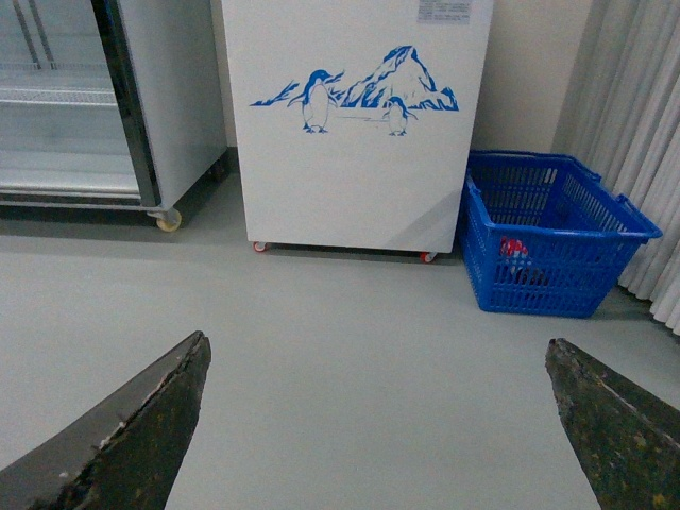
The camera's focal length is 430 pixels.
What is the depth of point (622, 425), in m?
0.08
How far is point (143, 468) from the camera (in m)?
0.07
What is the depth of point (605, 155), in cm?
110.2
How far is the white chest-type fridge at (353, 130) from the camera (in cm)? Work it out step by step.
Real size ≈ 49.2 cm
Edges: (237, 130), (471, 130)
Size in the image = 471 − 237 = 234 px
Depth = focal length × real size / size in the image = 430 × 49.2 / 234 = 90.4 cm
